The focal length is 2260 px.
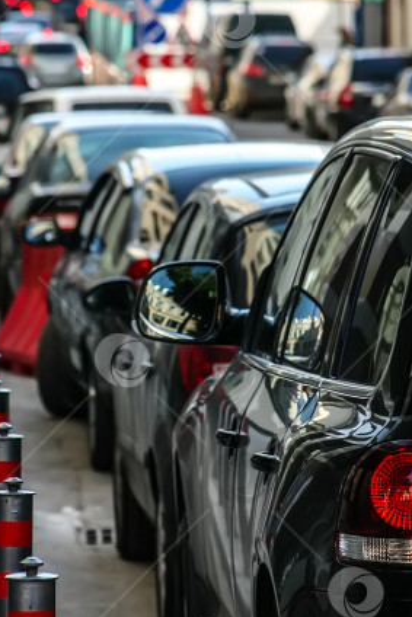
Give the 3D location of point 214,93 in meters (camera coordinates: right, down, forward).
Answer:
(0.19, -4.75, 49.93)

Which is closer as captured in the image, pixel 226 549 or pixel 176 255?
pixel 226 549

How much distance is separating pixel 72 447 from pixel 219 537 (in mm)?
6335

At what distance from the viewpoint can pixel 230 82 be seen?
157 ft

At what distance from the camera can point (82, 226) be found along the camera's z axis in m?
12.1

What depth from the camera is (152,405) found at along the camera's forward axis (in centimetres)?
782

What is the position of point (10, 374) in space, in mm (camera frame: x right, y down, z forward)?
(-1208, 410, 13985)

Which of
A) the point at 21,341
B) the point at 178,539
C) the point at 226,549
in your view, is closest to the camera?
the point at 226,549

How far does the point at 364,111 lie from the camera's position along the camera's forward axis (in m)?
36.4

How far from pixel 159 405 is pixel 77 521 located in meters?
1.95

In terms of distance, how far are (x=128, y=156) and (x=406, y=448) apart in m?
7.63

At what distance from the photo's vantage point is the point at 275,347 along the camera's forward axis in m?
4.97

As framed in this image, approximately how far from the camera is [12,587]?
13.4 feet

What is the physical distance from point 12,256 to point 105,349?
567 centimetres

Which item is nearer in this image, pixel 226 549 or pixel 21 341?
pixel 226 549

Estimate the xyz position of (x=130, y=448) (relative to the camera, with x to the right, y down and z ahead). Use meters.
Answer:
(-0.28, 0.52, 8.44)

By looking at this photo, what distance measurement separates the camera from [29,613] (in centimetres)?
403

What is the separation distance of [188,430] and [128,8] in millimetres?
42528

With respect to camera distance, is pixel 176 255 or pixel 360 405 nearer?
pixel 360 405

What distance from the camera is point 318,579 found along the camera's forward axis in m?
3.77

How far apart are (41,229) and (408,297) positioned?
8537 millimetres

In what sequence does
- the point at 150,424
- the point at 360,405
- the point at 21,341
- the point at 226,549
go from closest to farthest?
the point at 360,405, the point at 226,549, the point at 150,424, the point at 21,341

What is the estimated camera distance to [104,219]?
1138cm
